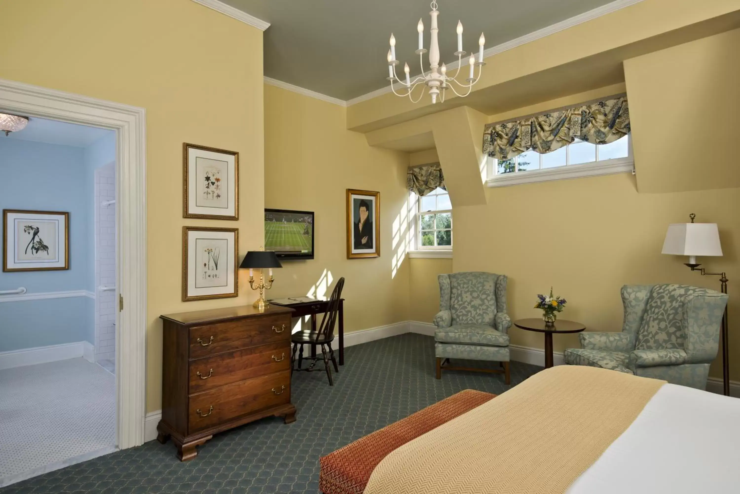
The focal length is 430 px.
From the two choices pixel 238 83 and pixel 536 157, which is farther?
pixel 536 157

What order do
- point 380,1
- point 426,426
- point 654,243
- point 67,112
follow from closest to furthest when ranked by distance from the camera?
point 426,426 → point 67,112 → point 380,1 → point 654,243

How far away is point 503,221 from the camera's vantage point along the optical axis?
5.12 meters

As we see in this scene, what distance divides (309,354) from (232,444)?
7.24 ft

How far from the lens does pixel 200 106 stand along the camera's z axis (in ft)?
10.9

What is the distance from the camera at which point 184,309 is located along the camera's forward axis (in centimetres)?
322

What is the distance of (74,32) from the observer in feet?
9.00

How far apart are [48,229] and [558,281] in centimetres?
597

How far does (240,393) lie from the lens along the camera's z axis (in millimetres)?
3041

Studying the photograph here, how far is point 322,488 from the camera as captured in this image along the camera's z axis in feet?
5.75

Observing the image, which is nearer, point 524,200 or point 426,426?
point 426,426

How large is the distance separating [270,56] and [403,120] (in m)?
1.83

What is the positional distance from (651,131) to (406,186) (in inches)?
133

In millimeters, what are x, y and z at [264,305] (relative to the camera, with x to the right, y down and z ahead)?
(-847, 468, 3461)

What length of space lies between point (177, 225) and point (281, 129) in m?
2.18

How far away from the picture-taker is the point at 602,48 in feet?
11.6

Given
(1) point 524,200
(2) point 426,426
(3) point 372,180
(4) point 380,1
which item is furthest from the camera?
(3) point 372,180

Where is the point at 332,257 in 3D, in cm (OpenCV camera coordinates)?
(-48, 14, 554)

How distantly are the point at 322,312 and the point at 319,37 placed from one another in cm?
277

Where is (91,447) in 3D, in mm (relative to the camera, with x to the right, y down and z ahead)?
(-1887, 1356, 2908)

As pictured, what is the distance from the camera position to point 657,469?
1.31m

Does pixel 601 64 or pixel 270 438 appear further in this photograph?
pixel 601 64

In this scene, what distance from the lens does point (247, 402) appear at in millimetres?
3080
